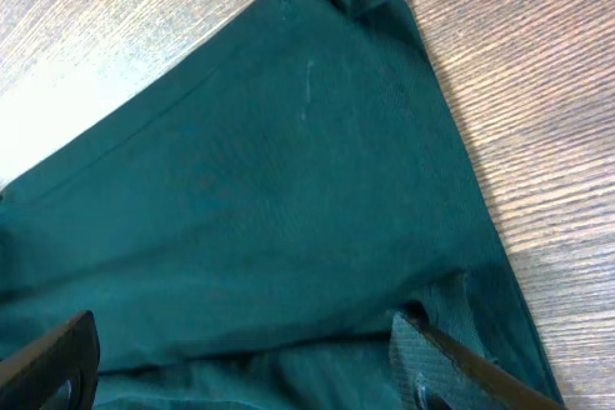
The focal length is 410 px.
**Question:** Give the along-axis distance from the fingertip plane to the dark fabric near (259, 209). Use mm.
**Answer:** 141

**Question:** What's the lateral misalignment of the dark fabric near (259, 209) relative to the jaws in mm?
**Answer:** 3 to the right

